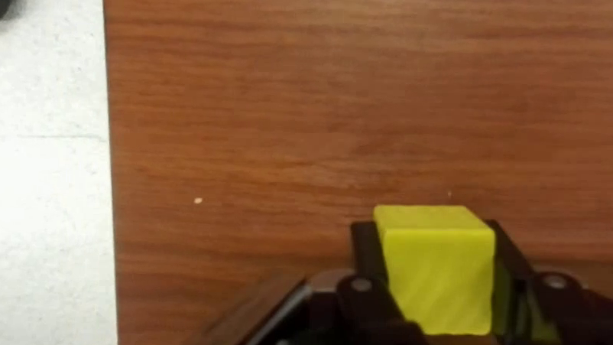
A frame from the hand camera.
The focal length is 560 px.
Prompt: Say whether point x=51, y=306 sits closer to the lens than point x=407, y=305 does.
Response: no

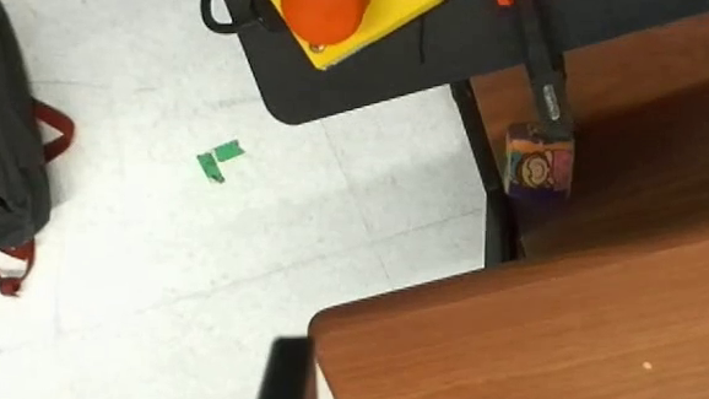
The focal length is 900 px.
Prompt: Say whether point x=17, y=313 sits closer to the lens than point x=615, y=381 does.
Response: no

